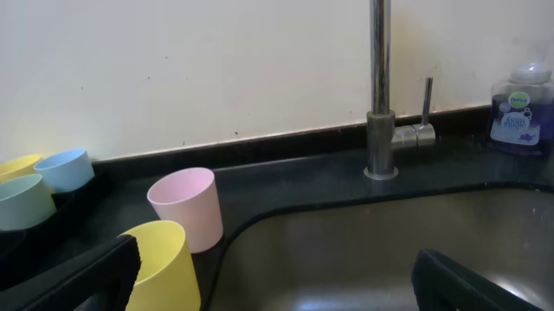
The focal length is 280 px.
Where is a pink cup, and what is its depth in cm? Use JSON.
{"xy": [185, 207], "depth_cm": 30.0}
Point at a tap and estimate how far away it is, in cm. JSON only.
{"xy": [379, 95], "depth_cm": 36.9}
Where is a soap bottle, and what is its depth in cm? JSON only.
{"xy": [522, 109], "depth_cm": 39.8}
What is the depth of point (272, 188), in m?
0.44
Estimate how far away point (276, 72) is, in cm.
46.8
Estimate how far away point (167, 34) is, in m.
0.45
